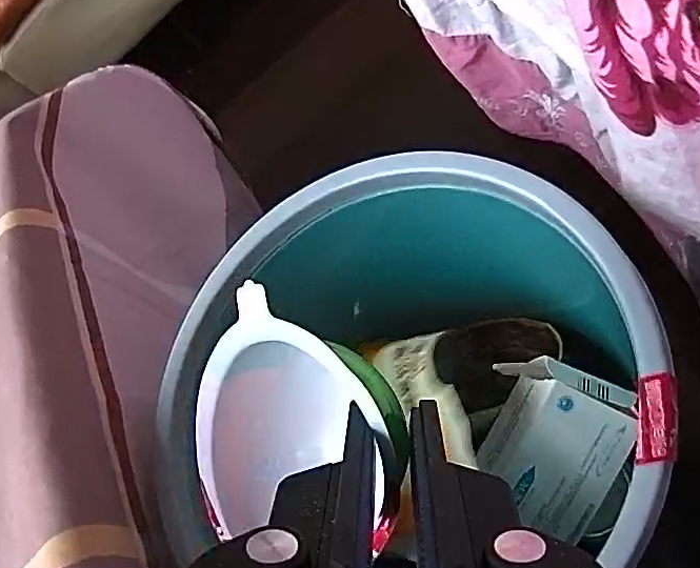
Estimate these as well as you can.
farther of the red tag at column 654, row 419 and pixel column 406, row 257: Pixel column 406, row 257
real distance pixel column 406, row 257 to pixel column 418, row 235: 2 centimetres
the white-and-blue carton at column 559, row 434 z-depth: 32 centimetres
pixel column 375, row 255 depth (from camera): 34 centimetres
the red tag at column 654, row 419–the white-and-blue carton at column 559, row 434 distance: 13 centimetres
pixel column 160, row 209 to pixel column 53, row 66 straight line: 75 centimetres
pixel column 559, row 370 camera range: 32 centimetres
